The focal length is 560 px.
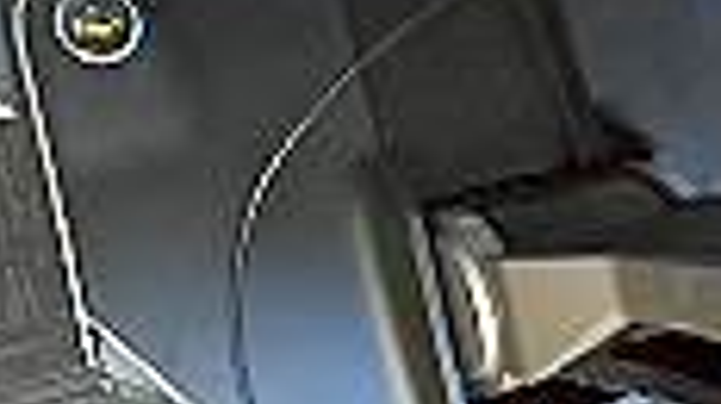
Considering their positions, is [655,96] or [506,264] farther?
[655,96]

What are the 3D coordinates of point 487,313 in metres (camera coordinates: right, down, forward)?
(0.078, 0.068, 0.336)

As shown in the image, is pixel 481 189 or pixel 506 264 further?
pixel 481 189

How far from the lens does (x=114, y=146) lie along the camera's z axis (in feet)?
1.27

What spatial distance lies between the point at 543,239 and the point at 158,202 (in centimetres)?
25.8

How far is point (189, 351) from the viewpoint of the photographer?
0.38 m

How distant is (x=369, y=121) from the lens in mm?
432

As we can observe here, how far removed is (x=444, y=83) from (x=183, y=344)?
0.30 m

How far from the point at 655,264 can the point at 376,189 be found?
8.85 inches

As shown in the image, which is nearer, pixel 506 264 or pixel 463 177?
pixel 506 264

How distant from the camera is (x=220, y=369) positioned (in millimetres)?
378

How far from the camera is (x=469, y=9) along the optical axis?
51.3 centimetres

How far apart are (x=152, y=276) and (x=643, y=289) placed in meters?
0.30

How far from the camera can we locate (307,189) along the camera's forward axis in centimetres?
41.2

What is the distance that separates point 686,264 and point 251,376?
0.28 meters

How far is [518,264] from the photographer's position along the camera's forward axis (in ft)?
0.99

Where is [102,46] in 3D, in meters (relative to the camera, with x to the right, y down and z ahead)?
(-0.175, -0.106, 0.388)

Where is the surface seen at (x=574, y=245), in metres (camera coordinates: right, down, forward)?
(0.119, 0.024, 0.307)

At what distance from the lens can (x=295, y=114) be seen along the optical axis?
1.377ft

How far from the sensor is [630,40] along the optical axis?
0.50 m

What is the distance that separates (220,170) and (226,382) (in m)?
0.15
